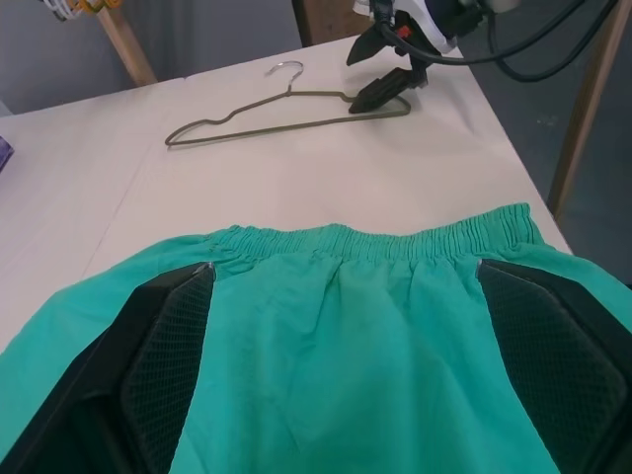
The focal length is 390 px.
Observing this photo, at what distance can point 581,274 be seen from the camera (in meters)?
0.21

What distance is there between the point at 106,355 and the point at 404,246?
0.22 meters

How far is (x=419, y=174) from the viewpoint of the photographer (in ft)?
1.08

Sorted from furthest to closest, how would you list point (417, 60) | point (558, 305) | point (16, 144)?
point (16, 144) > point (417, 60) > point (558, 305)

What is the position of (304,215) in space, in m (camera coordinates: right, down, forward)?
(-0.010, -0.020, 0.331)

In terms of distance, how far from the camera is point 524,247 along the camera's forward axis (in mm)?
231

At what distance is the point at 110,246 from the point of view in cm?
37.3

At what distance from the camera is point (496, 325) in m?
0.10

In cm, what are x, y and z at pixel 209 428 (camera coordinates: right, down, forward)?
(-5.5, 9.8, 20.3)

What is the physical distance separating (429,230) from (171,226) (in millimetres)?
238

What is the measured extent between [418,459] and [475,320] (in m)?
0.07

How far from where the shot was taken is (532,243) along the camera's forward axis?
0.23 metres

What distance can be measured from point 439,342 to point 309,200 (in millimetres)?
177

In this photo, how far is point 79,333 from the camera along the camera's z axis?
0.26 meters

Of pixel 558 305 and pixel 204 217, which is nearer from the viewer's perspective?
pixel 558 305

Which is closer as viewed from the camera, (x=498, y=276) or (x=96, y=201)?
(x=498, y=276)

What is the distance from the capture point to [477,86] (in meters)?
0.39

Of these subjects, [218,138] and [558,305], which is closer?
[558,305]

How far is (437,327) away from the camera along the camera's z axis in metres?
0.21

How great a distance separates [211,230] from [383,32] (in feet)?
0.71

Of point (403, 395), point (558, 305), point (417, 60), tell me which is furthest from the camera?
point (417, 60)

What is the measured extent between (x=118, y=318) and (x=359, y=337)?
0.16 metres

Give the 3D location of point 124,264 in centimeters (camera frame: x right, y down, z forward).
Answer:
(-14.2, 1.8, 29.1)
